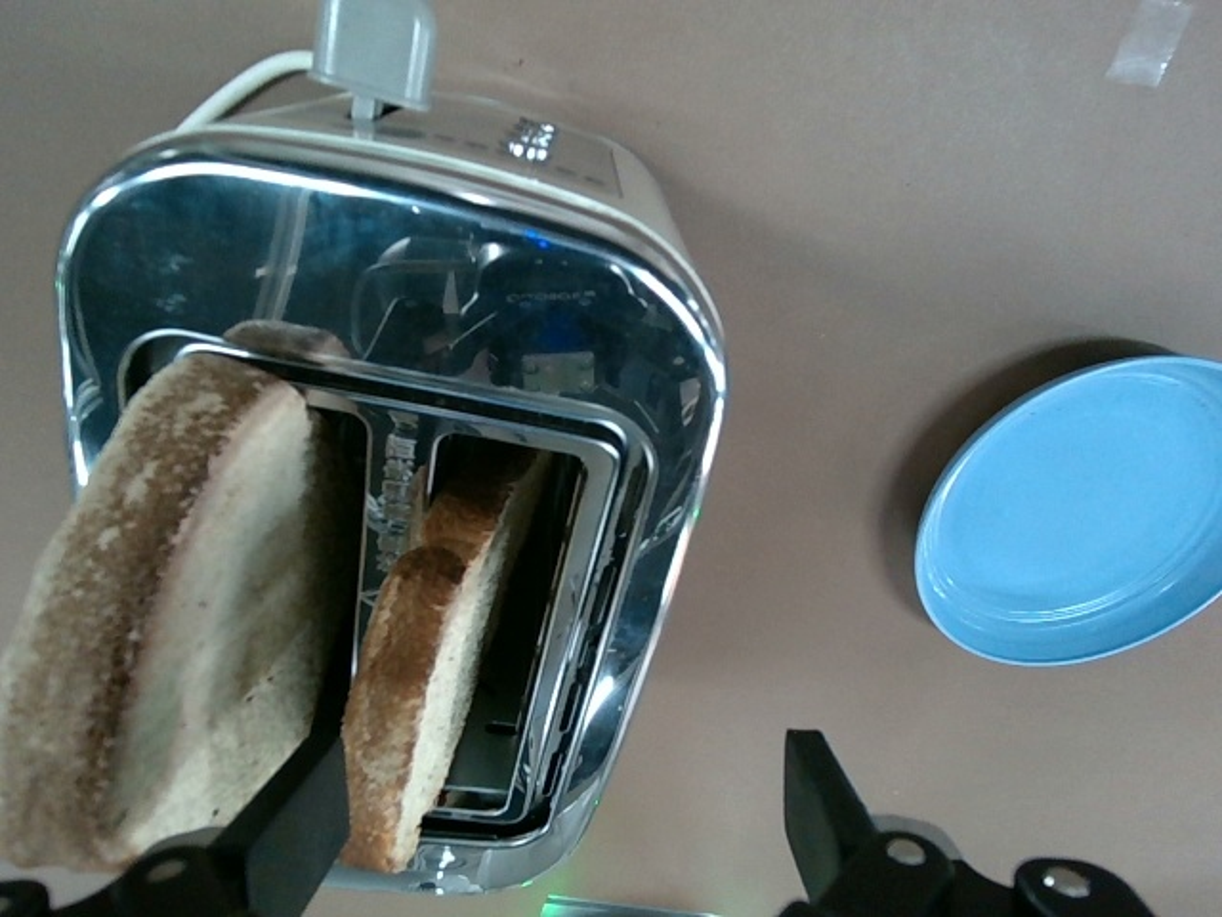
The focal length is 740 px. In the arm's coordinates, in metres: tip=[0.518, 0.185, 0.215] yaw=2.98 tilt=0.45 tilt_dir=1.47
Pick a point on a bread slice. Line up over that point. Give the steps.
Bread slice: at (163, 612)
Going straight down, the gripper lands at: (573, 614)
Gap right in the picture: about -0.064 m
Gap up in the picture: about 0.056 m
Picture right, in the arm's axes = (cos(yaw), sin(yaw)) = (cos(2.98), sin(2.98)) = (-0.987, 0.161)
Picture up, in the arm's axes = (-sin(yaw), cos(yaw)) = (-0.161, -0.987)
Move = gap right * picture right + gap up * picture up = -0.064 * (-0.987, 0.161) + 0.056 * (-0.161, -0.987) = (0.054, -0.066) m
Target = tip + move = (0.518, 0.185) + (0.054, -0.066) = (0.572, 0.119) m
Distance to move = sqrt(0.054^2 + (-0.066)^2) = 0.085 m
Lined up before the move (within 0.02 m)? 0.085 >= 0.02, so no
